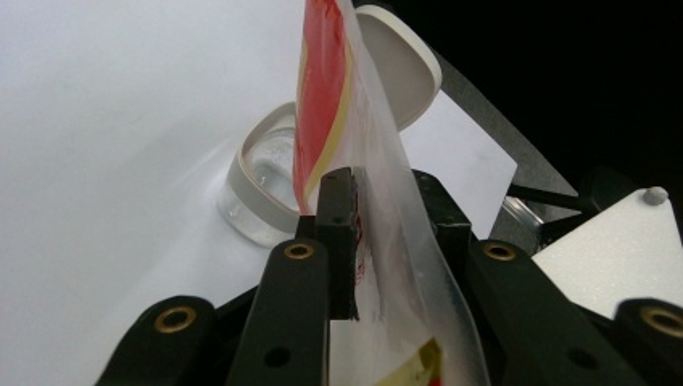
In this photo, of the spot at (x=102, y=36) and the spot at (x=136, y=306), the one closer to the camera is the spot at (x=136, y=306).
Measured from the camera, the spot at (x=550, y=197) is fifty-two inches away.
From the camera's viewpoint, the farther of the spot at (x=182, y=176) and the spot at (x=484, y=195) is the spot at (x=484, y=195).
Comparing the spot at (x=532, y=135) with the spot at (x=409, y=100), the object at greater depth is the spot at (x=532, y=135).
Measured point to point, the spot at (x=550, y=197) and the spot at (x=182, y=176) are fifty-five inches apart.
